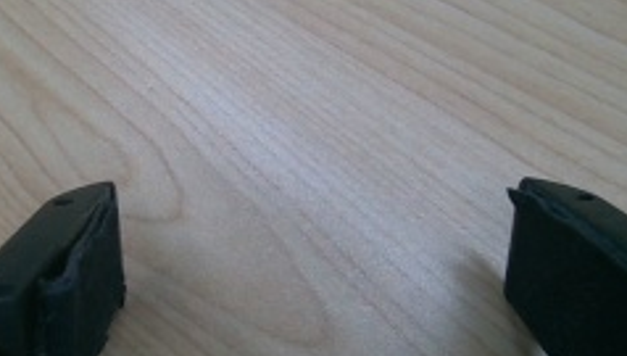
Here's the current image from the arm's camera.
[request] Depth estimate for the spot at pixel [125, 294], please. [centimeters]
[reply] Depth: 10.3 cm.
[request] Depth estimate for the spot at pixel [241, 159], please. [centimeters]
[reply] Depth: 11.9 cm.
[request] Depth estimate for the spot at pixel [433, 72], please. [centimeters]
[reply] Depth: 13.3 cm.
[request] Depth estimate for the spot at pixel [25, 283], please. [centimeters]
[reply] Depth: 6.0 cm.
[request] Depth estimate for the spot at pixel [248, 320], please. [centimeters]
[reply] Depth: 10.2 cm.
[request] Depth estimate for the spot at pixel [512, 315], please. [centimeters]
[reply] Depth: 10.7 cm.
